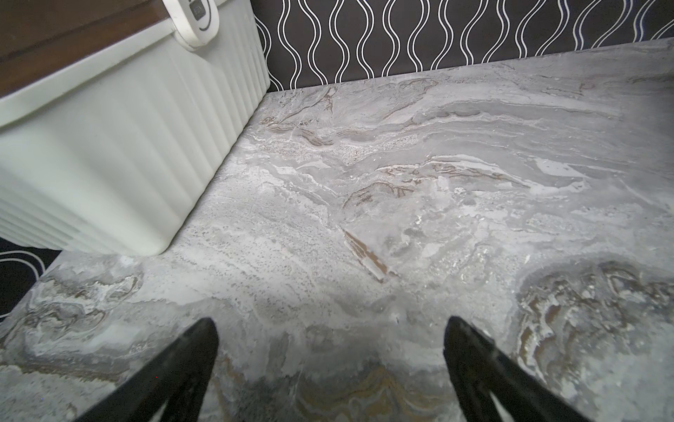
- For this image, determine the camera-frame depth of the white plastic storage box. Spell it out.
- Fifteen centimetres.
